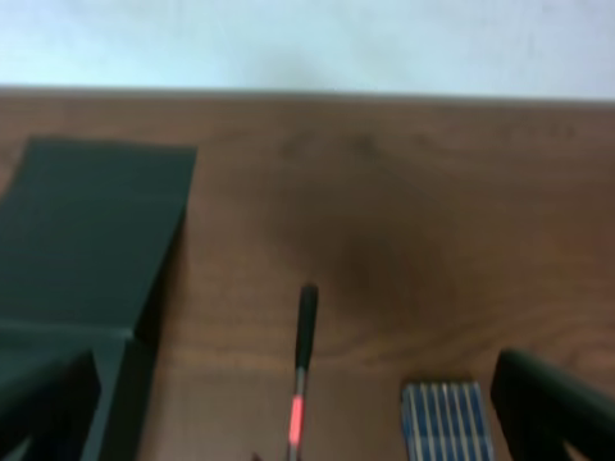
1. camera distance: the spot at pixel 62,188 less than the spot at pixel 459,442?
a: No
b: Yes
a
2. The spot at pixel 514,234: how much farther than the spot at pixel 74,380?
a: 27.4 cm
b: 39.3 cm
c: 56.4 cm
b
3. closer to camera: the spot at pixel 374,92 or the spot at pixel 574,409?
a: the spot at pixel 574,409
b: the spot at pixel 374,92
a
4. Estimate the distance between the camera and the spot at pixel 381,83.
a: 53.3 cm
b: 84.4 cm
a
